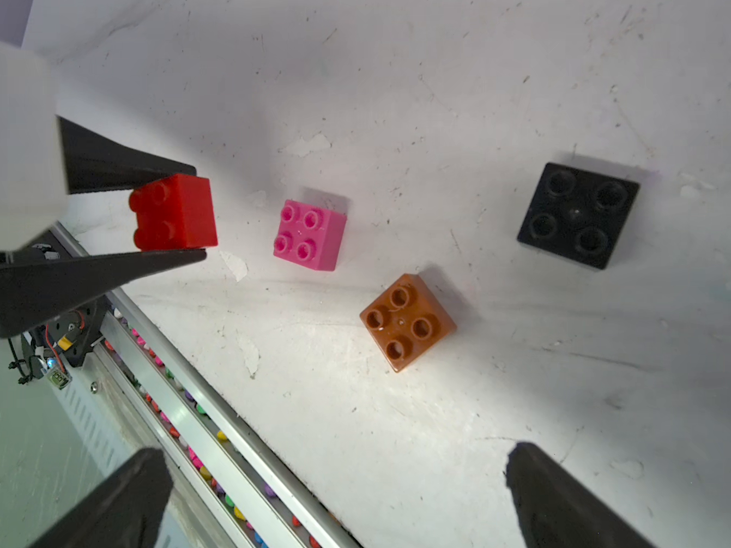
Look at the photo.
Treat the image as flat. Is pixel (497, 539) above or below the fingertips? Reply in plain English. In the image, pixel (497, 539) is below the fingertips.
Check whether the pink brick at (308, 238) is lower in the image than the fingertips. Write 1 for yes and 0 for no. 0.
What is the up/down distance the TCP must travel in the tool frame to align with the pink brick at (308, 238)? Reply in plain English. 0.6 centimeters up.
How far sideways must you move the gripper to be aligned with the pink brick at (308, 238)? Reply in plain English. Should be 1.5 centimeters to the left.
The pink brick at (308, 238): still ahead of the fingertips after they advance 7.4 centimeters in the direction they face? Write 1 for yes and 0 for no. 1
